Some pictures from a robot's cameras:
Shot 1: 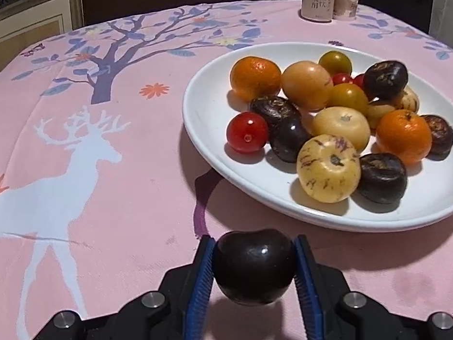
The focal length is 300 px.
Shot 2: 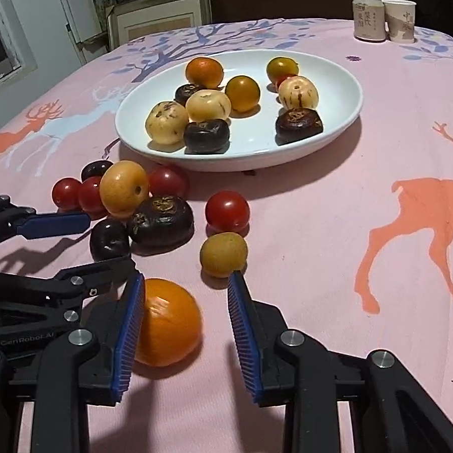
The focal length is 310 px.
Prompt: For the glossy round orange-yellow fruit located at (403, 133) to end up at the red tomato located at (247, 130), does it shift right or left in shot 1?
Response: left

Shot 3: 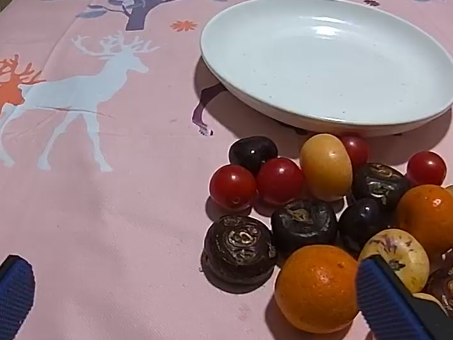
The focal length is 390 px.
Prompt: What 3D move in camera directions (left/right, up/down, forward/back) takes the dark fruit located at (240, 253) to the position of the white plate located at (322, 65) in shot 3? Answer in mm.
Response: right: 105 millimetres / up: 142 millimetres / forward: 171 millimetres

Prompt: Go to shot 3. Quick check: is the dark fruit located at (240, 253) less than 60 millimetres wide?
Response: yes

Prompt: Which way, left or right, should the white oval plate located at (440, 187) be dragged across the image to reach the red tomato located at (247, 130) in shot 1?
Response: left

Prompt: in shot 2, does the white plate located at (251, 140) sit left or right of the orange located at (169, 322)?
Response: right

